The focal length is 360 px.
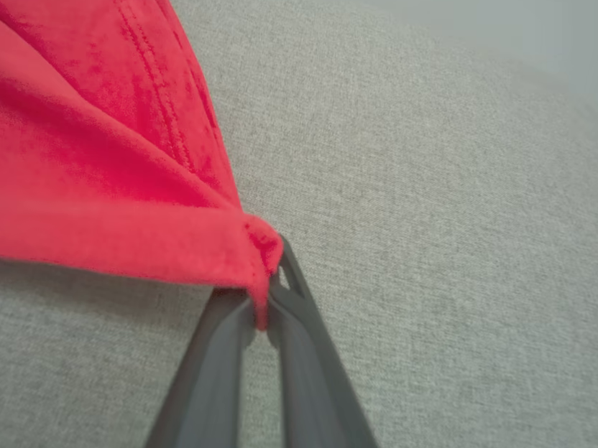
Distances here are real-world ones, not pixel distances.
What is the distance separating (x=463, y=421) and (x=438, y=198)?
0.101 metres

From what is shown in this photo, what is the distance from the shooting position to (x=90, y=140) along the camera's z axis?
124mm

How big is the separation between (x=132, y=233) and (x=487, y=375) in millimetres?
140

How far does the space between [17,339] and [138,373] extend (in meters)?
0.039

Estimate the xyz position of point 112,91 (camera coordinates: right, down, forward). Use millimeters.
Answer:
(-78, -56, 137)

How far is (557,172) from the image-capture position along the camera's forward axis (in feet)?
0.813

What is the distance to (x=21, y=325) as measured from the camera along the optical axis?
0.325 feet

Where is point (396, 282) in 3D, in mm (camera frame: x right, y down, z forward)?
(40, 24, 155)

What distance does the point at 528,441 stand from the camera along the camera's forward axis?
138mm

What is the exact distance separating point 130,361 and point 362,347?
0.264 ft

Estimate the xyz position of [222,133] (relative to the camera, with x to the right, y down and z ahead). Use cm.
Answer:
(-3.6, -4.3, 16.4)

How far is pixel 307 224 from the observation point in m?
0.155

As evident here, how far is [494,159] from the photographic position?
9.04 inches

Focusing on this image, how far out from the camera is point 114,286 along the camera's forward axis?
4.51 inches

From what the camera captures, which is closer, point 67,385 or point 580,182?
point 67,385

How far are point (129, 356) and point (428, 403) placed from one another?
0.104 m

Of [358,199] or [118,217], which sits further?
[358,199]

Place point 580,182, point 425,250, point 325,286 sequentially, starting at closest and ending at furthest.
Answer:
point 325,286 < point 425,250 < point 580,182

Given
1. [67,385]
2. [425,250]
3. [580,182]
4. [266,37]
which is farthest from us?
[580,182]

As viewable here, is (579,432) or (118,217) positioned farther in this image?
(579,432)

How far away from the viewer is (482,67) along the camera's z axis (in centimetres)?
31.3

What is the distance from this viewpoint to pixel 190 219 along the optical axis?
104 mm

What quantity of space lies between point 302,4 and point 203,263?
0.846 ft
